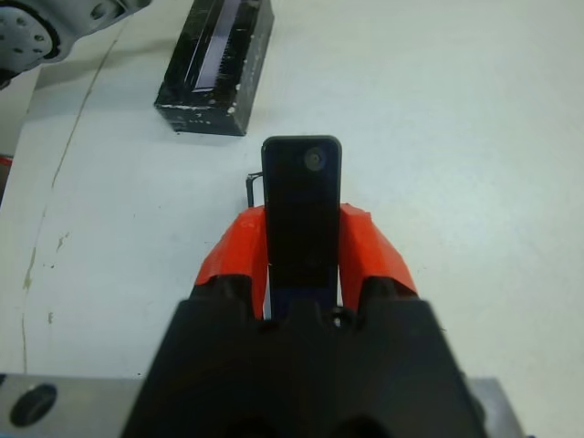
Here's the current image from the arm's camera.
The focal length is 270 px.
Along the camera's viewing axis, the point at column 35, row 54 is 17 centimetres out.
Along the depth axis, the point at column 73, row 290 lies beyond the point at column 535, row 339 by 3 centimetres.
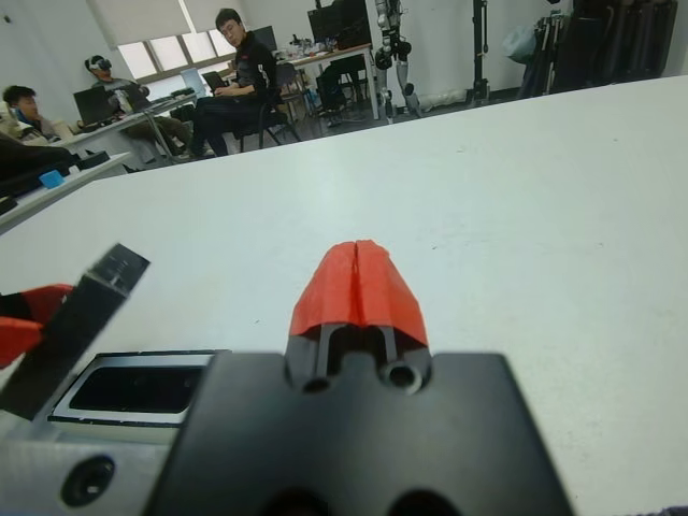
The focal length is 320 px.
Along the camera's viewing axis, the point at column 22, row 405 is 18 centimetres out.
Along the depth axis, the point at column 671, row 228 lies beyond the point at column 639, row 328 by 5 centimetres.
